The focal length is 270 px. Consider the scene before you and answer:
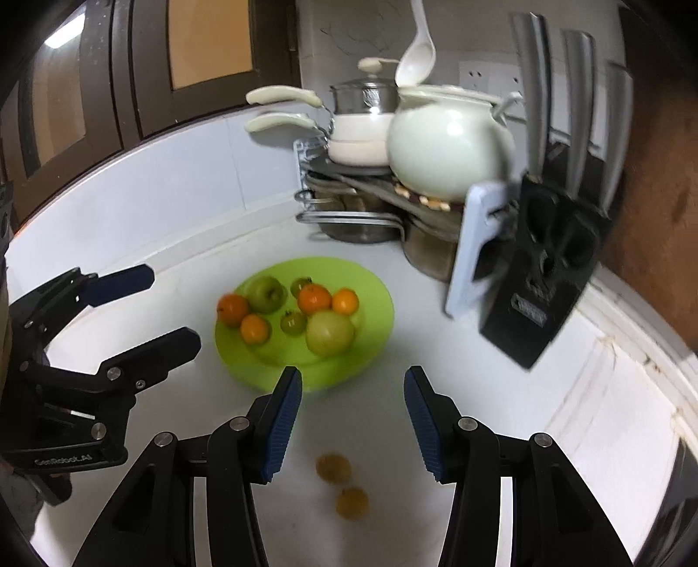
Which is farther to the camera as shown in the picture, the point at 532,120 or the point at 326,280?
the point at 326,280

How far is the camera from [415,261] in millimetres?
392

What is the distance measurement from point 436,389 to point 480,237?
0.158 meters

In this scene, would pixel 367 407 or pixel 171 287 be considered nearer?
pixel 367 407

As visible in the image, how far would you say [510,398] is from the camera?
23.6 centimetres

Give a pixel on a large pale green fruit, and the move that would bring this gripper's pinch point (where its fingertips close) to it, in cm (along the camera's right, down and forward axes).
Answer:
(330,333), offset (-2.4, -0.4, 13.0)

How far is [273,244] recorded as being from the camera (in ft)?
1.577

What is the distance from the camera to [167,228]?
0.423m

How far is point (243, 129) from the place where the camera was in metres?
0.401

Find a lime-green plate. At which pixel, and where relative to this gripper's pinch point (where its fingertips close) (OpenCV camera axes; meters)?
(371, 349), offset (0.018, 0.014, 0.146)

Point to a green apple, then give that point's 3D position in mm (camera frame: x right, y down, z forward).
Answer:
[261,294], at (-111, -7, 314)

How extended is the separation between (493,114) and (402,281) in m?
0.257

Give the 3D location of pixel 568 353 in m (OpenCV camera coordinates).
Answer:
(0.283, 0.070, 0.264)

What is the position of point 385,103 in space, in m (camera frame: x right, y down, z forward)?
(0.049, -0.292, 0.319)

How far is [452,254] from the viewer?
1.111ft

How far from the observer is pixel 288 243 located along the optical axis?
0.481 meters

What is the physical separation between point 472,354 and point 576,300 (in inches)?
5.30

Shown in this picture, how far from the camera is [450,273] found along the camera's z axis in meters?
0.362

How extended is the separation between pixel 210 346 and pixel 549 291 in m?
0.388
